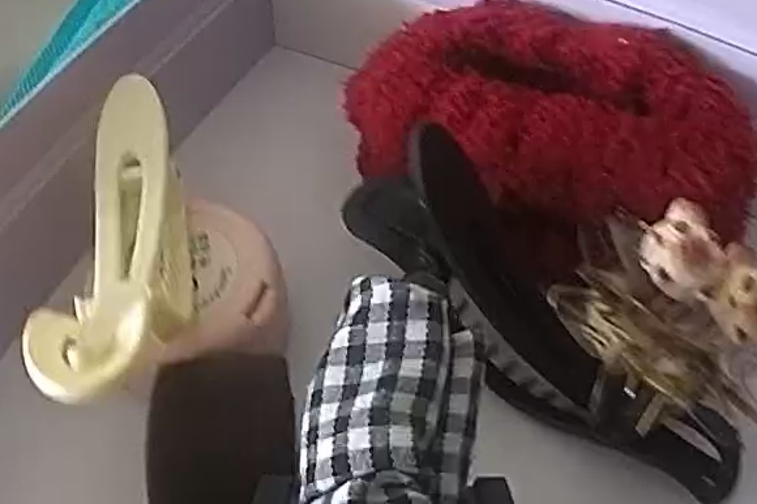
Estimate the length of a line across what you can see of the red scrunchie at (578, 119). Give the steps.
Real size ≈ 12.1 cm
Edge pixels: (345, 95), (756, 190)
Size in the image = √((756 − 345)² + (190 − 95)²) = 422 px
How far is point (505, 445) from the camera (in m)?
0.211
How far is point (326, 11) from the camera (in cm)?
28.3
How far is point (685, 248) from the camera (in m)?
0.187
